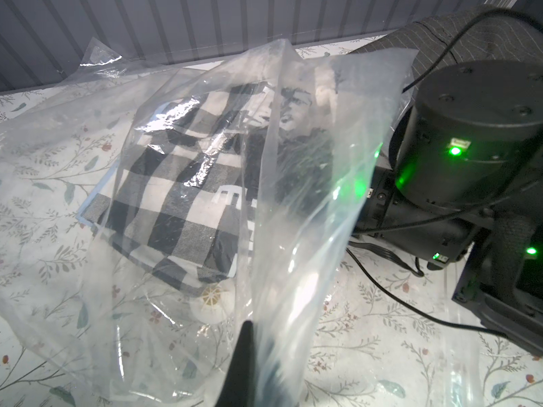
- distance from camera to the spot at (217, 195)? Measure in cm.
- Approximately 22.3 centimetres.
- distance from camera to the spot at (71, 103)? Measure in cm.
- Approximately 38.8 centimetres.
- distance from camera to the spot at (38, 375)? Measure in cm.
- Approximately 22.0 centimetres.
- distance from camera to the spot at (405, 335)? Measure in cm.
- Approximately 26.5 centimetres.
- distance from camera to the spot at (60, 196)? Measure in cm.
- Approximately 31.4 centimetres.
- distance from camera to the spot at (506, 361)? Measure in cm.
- Approximately 26.1 centimetres.
